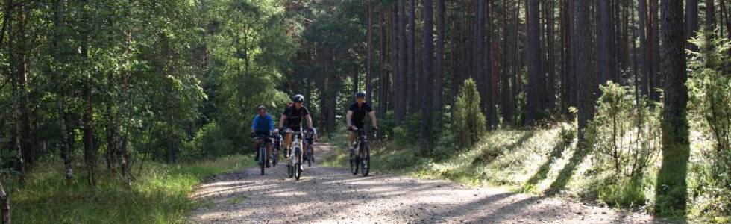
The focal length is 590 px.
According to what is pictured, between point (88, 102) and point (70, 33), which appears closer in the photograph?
point (70, 33)

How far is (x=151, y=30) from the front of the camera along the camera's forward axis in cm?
1114

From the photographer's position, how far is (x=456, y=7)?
122 feet

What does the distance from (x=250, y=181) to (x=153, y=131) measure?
2519 millimetres

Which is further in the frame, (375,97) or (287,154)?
(375,97)

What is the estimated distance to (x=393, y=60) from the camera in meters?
37.4

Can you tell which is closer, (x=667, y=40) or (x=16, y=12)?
(x=16, y=12)

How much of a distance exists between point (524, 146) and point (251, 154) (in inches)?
945

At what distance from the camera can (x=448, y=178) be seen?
14.2 metres

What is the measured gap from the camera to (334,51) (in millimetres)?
55156

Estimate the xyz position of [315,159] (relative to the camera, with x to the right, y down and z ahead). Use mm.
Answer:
(-2868, 2739, 34031)

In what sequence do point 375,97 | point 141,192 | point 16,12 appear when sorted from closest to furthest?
point 16,12 → point 141,192 → point 375,97

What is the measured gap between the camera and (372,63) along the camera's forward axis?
44156 millimetres

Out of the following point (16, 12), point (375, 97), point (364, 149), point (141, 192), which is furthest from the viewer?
point (375, 97)

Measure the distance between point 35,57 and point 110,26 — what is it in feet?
4.98

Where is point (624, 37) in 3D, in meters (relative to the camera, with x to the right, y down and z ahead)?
(17.78, -5.09, 40.38)

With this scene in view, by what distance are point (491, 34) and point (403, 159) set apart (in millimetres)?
19536

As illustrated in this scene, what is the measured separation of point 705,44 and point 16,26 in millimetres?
11609

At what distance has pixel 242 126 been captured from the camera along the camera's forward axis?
38969 mm

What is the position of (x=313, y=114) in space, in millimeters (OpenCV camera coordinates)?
(-6000, 302, 68125)

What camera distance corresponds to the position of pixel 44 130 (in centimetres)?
1897

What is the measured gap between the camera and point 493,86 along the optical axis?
3778 centimetres

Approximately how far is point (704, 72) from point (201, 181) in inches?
450
